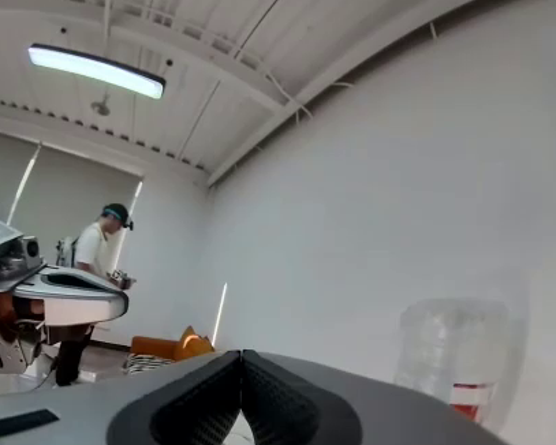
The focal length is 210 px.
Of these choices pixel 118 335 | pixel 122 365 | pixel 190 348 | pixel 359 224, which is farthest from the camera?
pixel 118 335

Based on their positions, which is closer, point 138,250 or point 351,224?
point 351,224

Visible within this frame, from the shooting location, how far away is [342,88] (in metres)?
1.422

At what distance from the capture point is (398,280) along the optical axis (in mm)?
719

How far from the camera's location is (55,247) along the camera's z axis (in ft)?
5.537

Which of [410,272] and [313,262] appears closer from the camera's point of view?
[410,272]

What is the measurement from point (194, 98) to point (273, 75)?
0.803 m

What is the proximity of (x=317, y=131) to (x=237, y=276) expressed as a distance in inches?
51.05

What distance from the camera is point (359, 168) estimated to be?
3.523 ft

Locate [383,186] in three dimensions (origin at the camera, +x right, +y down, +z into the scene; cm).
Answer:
(48.2, -17.1, 92.4)

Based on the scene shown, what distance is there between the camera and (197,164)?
9.627 ft

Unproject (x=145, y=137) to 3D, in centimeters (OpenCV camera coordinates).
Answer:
(-171.1, -120.3, 233.5)

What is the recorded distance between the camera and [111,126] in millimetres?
2092

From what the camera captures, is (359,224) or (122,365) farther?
(122,365)

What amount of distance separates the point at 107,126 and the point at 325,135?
8.961 ft

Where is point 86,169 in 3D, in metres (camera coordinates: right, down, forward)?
(-2.616, -0.843, 2.134)

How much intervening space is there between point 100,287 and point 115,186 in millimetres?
3094

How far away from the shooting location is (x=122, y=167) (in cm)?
242.6

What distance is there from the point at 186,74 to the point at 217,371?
211.5 cm

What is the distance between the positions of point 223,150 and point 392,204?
2236 mm

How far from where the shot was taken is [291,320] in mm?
1035

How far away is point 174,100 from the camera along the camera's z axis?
70.05 inches

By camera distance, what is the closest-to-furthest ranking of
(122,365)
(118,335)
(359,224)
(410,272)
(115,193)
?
(410,272), (359,224), (122,365), (118,335), (115,193)
